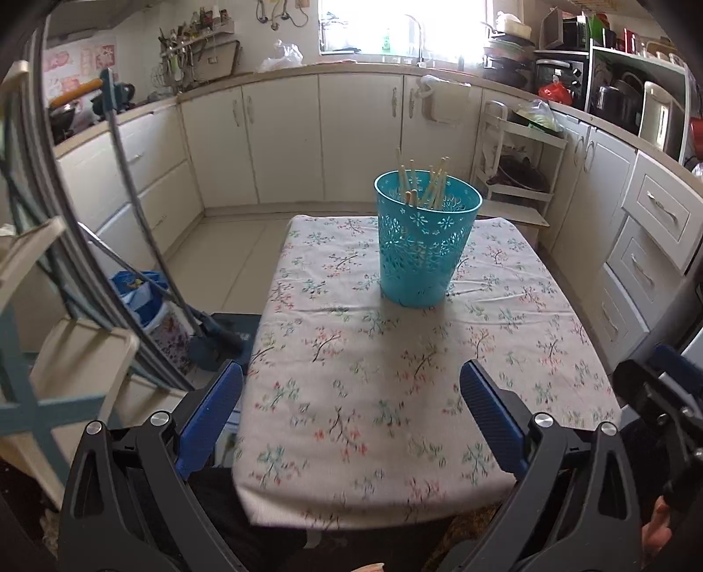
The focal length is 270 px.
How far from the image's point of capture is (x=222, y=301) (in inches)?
38.57

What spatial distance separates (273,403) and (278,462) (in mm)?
67

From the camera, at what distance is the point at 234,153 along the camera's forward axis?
118.2 centimetres

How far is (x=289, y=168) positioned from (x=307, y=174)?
0.097 m

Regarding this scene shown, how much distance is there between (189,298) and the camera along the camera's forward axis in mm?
989

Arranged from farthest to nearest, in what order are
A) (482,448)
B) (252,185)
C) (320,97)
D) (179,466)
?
1. (252,185)
2. (320,97)
3. (482,448)
4. (179,466)

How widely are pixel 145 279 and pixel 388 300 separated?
0.581m

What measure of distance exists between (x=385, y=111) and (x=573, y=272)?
109.2 centimetres

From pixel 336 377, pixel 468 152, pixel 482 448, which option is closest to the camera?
pixel 482 448

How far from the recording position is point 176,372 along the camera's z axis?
0.544 meters

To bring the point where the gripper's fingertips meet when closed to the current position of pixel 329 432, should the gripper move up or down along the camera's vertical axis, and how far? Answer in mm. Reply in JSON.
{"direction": "down", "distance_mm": 113}

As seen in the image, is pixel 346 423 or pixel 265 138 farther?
pixel 265 138

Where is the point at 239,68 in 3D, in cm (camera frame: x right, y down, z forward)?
(-69.8, -136.6, 118.7)

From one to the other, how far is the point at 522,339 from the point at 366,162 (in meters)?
1.121

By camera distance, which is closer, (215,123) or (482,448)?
(482,448)

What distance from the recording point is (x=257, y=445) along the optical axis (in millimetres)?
227

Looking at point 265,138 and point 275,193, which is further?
point 275,193

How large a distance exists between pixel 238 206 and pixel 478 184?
4.203 feet

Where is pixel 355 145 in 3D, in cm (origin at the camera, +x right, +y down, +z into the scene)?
(2.6, -65.8, 115.0)

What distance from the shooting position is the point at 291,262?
0.446m

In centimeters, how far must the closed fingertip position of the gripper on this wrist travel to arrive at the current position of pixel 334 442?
16.1

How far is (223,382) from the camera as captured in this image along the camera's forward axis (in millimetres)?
93

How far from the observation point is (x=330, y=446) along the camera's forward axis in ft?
0.764

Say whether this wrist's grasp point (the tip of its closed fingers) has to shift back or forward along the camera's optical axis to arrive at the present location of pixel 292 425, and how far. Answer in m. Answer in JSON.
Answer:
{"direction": "forward", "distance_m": 0.118}

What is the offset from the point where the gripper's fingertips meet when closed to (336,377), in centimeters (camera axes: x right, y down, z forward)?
(-1.5, 6.8, 16.5)

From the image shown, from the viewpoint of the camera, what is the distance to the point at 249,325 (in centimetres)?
87.5

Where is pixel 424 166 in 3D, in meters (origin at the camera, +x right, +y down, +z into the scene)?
(0.360, -0.579, 1.195)
